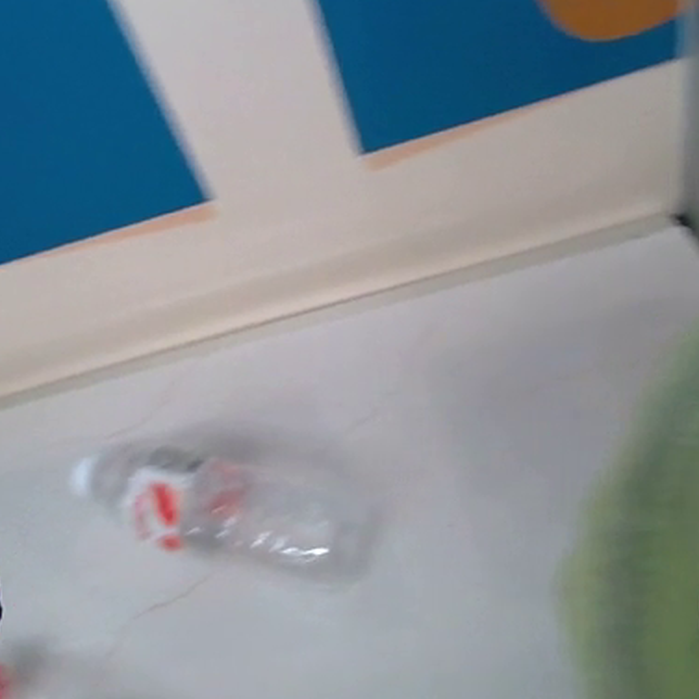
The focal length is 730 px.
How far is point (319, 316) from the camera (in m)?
0.65
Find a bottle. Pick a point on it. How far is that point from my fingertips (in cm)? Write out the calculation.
Where the fingertips would meet: pixel (349, 577), depth ≈ 9.4 cm
Bottle: pixel (308, 525), depth ≈ 43.6 cm
Forward = object depth - fingertip depth = 43.6 - 9.4 = 34.2 cm
Right of the fingertips ≈ -2.0 cm
Down from the fingertips ≈ 9.1 cm
Straight-line distance = sqrt(forward^2 + right^2 + down^2) = sqrt(34.2^2 + (-2.0)^2 + 9.1^2) = 35.4 cm
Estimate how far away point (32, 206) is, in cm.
57.3
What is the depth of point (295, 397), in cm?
58.7
